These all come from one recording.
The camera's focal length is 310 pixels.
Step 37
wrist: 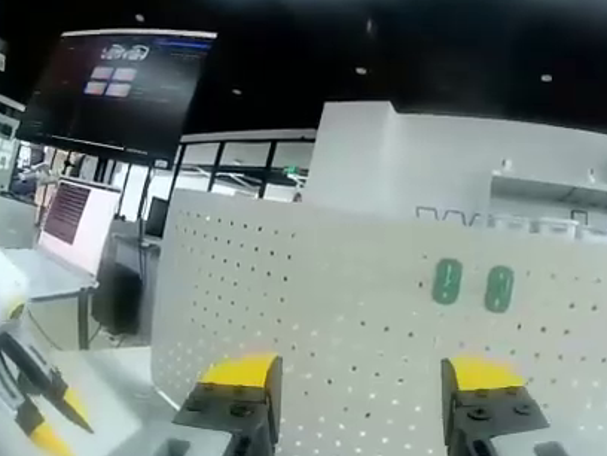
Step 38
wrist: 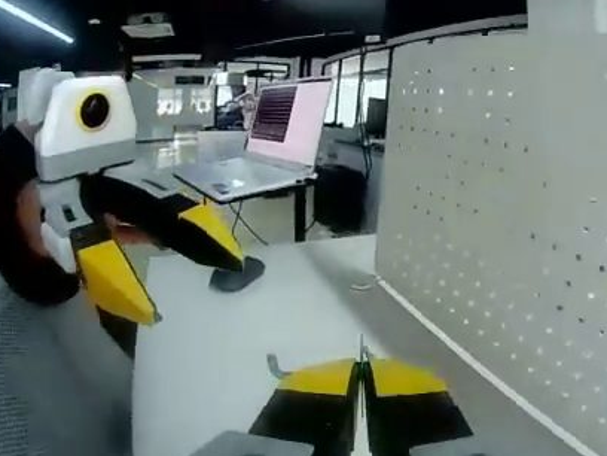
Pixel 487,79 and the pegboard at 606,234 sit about 0.2 metres from each other.
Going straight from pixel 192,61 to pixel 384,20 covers 5.8 metres.
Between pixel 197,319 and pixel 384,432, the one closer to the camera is pixel 384,432.
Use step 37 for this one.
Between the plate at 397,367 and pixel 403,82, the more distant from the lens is pixel 403,82.
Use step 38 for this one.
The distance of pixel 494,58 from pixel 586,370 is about 0.3 metres.
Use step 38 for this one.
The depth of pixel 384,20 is 0.5 metres.
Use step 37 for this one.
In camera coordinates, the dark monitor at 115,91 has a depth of 0.6 metres.
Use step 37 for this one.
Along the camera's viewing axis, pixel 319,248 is 0.3 metres out.
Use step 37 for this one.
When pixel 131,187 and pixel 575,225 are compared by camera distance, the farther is pixel 131,187.
